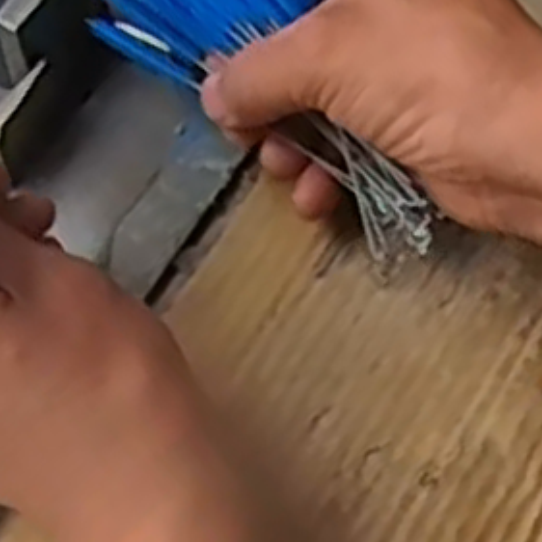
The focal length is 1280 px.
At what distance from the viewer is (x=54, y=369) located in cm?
32.4

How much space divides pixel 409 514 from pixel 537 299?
8.8cm

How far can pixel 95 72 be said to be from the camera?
1.518 ft

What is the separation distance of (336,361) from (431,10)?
11.5cm

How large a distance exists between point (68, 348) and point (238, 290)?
0.366ft

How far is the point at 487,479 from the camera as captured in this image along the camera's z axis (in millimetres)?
394

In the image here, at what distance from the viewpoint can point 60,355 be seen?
1.068ft

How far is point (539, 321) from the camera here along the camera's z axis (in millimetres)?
424

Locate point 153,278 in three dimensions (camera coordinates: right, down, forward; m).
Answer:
(-0.039, 0.003, 0.423)

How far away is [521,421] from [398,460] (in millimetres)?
41

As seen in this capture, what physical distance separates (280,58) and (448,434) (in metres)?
0.127

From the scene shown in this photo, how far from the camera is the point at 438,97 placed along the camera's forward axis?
0.358 meters

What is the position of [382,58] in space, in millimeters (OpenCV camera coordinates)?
(31, -60, 366)

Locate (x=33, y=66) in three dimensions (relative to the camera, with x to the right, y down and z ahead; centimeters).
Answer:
(-8.1, -6.9, 43.8)

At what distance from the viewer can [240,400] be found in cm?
40.2

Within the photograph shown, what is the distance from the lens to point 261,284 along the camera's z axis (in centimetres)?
43.2

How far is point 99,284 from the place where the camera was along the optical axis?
1.162ft

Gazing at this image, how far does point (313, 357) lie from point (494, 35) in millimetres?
117
